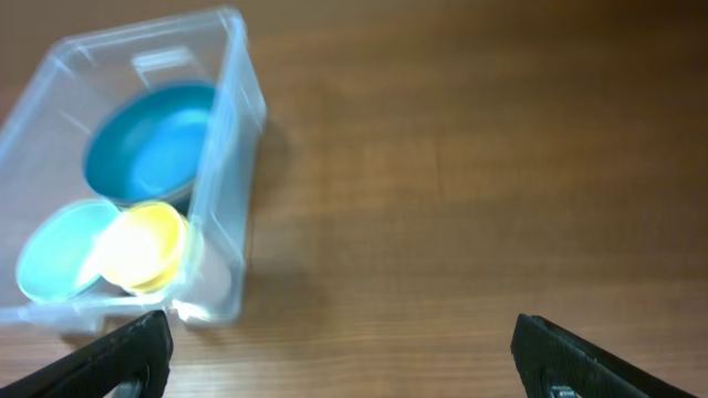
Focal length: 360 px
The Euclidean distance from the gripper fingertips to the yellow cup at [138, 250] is 27 cm.
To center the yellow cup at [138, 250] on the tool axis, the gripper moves 18 cm to the left and 9 cm down.
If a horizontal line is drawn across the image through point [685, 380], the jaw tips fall above it.
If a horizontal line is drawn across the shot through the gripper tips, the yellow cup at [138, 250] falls above it.
